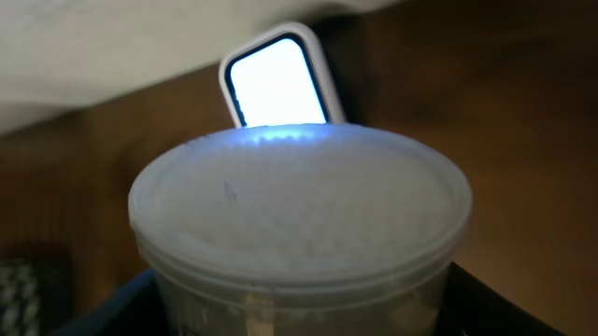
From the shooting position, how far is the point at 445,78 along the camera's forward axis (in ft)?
0.83

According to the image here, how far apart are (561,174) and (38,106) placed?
65.3 cm

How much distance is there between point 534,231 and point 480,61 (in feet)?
0.45

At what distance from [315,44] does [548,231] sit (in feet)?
0.71

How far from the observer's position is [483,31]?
0.797ft

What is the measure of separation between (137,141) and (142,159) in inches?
1.07

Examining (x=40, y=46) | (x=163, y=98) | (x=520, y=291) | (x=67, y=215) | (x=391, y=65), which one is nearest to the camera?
(x=520, y=291)

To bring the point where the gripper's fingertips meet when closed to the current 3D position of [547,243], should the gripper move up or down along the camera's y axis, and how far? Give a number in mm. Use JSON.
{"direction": "down", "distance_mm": 21}

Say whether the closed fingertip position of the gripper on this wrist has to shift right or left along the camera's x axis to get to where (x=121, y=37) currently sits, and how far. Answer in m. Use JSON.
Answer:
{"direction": "left", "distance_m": 0.180}

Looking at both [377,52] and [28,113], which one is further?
[28,113]

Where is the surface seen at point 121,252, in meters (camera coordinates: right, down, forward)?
(-0.240, 0.118, 0.412)

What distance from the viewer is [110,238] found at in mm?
423

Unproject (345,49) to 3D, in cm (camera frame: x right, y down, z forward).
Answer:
(4.8, -11.4, 29.3)

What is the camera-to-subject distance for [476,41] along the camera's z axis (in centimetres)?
24.5

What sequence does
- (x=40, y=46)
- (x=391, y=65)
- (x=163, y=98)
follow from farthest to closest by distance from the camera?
(x=163, y=98)
(x=40, y=46)
(x=391, y=65)

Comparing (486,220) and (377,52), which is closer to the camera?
(486,220)

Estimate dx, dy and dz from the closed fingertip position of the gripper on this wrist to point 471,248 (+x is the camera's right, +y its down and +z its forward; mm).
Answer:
(139, 30, 143)

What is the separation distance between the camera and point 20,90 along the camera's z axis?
41.0 cm

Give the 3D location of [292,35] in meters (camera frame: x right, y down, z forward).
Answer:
(-0.002, -0.094, 0.217)

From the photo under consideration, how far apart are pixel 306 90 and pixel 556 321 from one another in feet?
0.80

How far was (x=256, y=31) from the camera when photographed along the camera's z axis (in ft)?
1.04

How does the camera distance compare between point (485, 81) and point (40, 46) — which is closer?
point (485, 81)

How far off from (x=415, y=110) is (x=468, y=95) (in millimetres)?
42

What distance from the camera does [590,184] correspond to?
0.21 metres

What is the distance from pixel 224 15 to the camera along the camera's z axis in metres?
0.29

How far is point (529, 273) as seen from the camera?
221 millimetres

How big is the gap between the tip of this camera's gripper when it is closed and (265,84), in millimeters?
173
